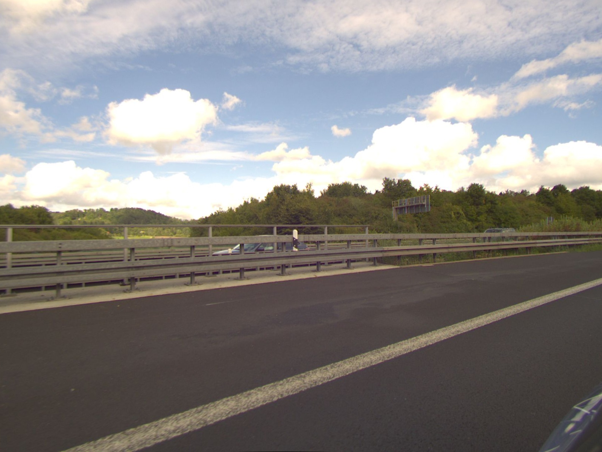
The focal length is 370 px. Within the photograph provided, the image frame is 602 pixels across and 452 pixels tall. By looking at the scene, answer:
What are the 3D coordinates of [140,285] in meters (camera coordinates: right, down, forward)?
(-3.51, 1.25, 8.05)

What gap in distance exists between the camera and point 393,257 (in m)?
13.6

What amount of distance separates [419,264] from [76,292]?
10.5 meters

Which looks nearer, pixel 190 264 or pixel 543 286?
pixel 190 264

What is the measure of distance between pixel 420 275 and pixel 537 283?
8.87ft

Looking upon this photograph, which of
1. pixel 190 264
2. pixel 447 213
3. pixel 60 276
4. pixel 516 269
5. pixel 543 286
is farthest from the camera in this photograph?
pixel 447 213

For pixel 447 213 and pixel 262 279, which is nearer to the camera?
pixel 262 279

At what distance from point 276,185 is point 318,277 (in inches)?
2250

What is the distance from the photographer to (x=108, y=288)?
7706mm

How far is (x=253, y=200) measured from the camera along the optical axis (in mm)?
78517

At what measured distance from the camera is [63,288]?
681 centimetres

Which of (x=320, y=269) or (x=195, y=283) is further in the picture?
(x=320, y=269)

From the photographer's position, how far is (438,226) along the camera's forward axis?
248ft

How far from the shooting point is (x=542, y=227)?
80.8ft

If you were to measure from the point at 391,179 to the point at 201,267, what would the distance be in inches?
3000

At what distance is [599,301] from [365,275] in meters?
5.00

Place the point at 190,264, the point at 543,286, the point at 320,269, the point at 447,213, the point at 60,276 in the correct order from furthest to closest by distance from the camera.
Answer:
the point at 447,213 > the point at 320,269 > the point at 543,286 > the point at 190,264 > the point at 60,276

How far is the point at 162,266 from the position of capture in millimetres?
7694

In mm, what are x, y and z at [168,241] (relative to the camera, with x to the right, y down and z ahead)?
(-2860, 313, 7921)

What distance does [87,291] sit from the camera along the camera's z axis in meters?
7.42

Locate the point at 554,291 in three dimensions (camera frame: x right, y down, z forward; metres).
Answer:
(5.42, 1.35, 8.27)

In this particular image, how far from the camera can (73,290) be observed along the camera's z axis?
749 cm

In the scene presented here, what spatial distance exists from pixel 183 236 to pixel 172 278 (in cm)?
148
